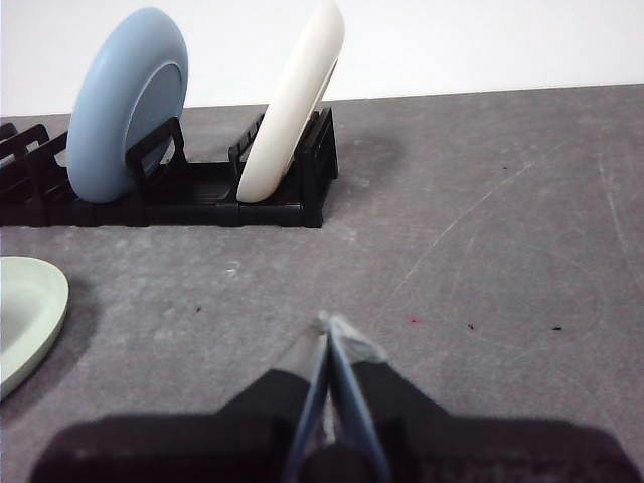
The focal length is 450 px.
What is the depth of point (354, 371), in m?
0.095
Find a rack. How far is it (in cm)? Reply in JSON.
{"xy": [184, 193], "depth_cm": 49.9}
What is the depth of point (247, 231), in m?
0.434
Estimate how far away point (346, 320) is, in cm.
32.0
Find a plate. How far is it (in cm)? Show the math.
Location: (135, 85)
Edges: (73, 187), (176, 26)
Apparent size = √((176 - 73)² + (187 - 26)²) = 191 px
Real size ≈ 17.2 cm
Distance from the camera = focal length · real size / apparent size = 450 · 17.2 / 191 = 40.5 cm
